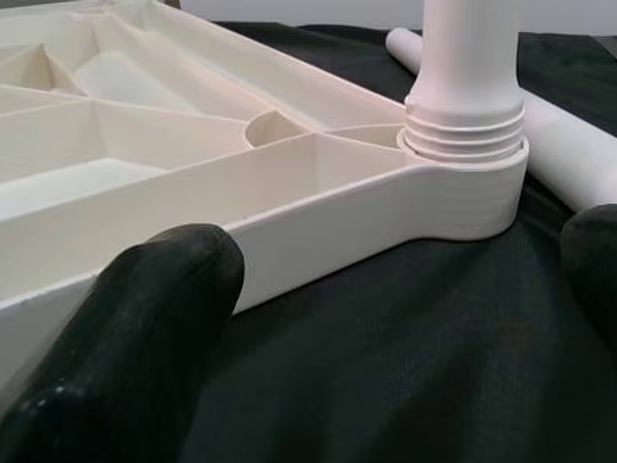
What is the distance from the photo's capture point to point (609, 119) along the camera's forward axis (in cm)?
33.1

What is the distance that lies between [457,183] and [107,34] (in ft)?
1.212

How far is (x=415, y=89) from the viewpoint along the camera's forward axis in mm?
205

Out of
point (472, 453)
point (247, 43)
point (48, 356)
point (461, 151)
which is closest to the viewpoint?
point (48, 356)

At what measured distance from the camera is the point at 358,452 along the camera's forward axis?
0.484 feet

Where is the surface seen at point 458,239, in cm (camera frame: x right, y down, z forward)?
(5.9, 0.3, 21.6)

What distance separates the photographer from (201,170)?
8.28 inches

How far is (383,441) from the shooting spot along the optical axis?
149 mm

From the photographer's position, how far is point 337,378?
16.7 centimetres

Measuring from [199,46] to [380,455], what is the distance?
36.3cm

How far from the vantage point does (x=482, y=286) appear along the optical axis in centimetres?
19.6

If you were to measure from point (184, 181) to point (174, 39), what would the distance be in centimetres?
30.9

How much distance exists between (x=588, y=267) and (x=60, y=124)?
25.4 centimetres

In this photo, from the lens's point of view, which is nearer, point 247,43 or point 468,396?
point 468,396

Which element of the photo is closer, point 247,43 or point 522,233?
point 522,233

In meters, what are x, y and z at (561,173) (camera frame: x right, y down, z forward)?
(0.103, -0.023, 0.219)

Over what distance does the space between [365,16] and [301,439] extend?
1.548 ft

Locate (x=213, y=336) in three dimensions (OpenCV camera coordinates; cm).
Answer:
(-1.5, 1.6, 9.1)

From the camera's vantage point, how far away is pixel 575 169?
212 millimetres

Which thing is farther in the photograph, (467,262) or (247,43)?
(247,43)

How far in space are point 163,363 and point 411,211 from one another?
148 millimetres

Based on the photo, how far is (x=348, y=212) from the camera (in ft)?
0.636

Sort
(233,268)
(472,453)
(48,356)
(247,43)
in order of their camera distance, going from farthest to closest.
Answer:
1. (247,43)
2. (472,453)
3. (233,268)
4. (48,356)
